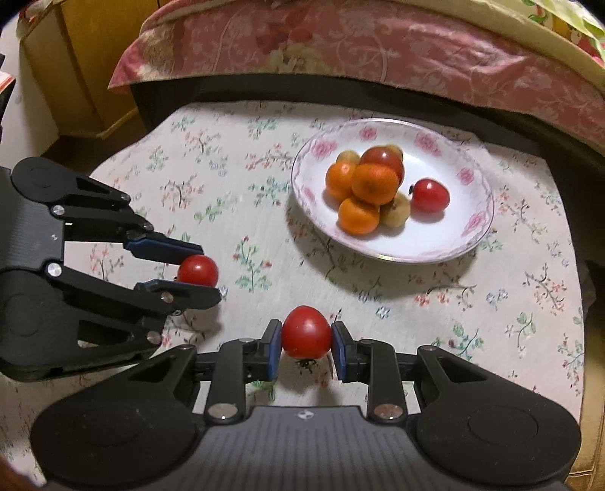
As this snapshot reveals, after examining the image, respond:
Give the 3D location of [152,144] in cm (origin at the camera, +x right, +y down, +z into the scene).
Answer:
(-21.8, -16.7, 33.3)

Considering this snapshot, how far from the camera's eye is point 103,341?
0.290ft

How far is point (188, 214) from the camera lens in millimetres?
258

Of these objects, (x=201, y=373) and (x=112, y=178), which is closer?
(x=201, y=373)

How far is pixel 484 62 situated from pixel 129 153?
48.1 cm

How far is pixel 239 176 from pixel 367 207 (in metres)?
0.146

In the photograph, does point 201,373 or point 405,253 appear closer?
point 201,373

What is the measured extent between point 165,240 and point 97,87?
835 millimetres

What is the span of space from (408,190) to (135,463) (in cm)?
26.4

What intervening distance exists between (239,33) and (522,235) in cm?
42.8

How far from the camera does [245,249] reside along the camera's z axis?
9.19 inches

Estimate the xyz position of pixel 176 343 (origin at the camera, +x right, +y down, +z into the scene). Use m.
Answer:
(-0.098, 0.062, 0.192)

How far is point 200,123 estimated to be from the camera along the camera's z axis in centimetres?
34.9

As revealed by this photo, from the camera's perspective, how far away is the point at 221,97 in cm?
37.4

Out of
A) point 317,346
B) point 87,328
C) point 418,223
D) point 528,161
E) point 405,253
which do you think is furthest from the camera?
point 528,161

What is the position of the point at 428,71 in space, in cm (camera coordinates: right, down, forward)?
(14.2, -22.0, 24.7)

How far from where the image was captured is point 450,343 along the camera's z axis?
0.175 metres

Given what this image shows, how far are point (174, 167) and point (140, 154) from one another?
0.274 ft

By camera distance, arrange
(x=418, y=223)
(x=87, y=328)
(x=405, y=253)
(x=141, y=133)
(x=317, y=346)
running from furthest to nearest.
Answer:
(x=141, y=133), (x=418, y=223), (x=405, y=253), (x=317, y=346), (x=87, y=328)

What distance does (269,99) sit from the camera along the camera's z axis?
1.176 feet

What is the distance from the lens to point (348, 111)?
32.9 cm

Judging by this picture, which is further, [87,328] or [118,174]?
[118,174]

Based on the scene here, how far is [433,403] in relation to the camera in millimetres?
56
